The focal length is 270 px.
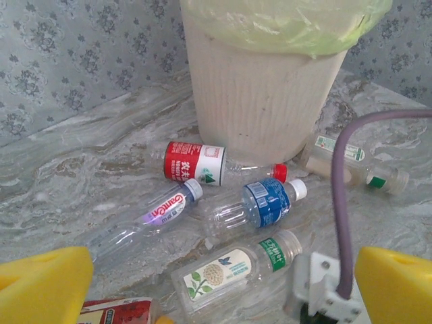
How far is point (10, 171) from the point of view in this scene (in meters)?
0.46

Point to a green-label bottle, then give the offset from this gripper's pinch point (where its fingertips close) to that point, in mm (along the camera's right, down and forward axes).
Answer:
(233, 270), offset (14, 87, 206)

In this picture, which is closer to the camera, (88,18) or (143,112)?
(88,18)

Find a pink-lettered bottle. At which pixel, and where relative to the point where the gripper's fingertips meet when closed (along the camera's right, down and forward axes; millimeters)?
(156, 219), offset (-85, 40, 259)

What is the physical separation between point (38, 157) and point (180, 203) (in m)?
0.31

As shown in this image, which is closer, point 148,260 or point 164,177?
point 148,260

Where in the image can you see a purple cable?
[341,203]

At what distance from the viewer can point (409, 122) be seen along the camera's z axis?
0.56m

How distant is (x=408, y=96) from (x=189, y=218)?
66.4 centimetres

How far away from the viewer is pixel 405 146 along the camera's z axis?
0.51 metres

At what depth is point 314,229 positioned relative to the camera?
0.40 meters

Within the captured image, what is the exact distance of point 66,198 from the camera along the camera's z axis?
1.403ft

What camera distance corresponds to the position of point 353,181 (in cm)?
45.4

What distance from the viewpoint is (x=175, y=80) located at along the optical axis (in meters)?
0.66

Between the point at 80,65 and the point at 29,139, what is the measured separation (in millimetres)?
177

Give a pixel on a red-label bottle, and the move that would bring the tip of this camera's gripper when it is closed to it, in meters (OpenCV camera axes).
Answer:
(191, 162), offset (-0.043, -0.035, 0.314)

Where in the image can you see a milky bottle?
[347,162]

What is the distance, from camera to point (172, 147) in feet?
1.37

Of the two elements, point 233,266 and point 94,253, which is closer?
point 233,266

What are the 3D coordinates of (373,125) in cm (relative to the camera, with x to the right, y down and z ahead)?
(32.5, -7.8, 55.3)

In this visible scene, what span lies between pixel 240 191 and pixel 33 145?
1.358 ft

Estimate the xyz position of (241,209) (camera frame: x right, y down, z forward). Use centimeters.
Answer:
(2.9, 6.1, 34.7)

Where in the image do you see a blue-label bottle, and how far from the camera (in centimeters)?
[266, 203], 35.8 centimeters
